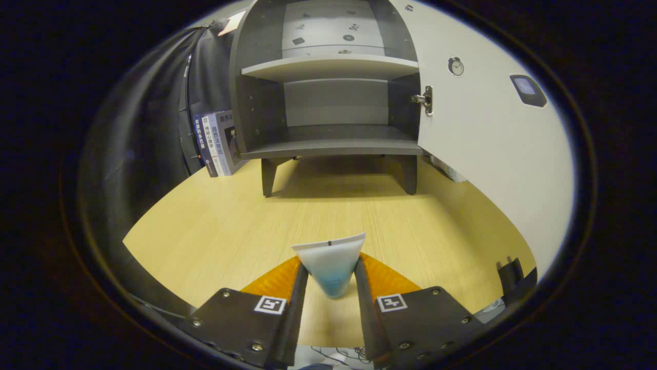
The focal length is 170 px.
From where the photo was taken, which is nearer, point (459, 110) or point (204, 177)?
point (459, 110)

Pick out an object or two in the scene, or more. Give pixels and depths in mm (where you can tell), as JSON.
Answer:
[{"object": "small clock sticker", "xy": [455, 66]}, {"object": "wooden tabletop", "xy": [215, 231], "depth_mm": 124}, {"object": "grey cabinet", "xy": [334, 87], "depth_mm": 211}]

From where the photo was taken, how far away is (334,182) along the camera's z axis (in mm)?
195

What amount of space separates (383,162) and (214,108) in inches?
13.43

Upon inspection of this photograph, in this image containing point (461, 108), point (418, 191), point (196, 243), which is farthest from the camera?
point (418, 191)

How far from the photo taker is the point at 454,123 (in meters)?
0.079

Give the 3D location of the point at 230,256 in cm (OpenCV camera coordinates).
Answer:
(-7.9, 5.7, 10.2)

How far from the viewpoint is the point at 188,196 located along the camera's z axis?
17.3 cm

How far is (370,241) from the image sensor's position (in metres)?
0.119

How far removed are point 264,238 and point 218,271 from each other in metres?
0.051

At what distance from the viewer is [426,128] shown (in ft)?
0.379

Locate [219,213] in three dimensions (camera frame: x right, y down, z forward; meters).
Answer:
(-0.119, 0.026, 0.146)

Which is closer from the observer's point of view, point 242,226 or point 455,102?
point 455,102

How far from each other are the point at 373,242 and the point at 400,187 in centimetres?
9.2

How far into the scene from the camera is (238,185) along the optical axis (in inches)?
7.63

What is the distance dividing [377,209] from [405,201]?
1.35 inches

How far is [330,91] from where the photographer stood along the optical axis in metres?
0.215

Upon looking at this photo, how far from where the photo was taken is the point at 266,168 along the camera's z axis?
15.9 centimetres
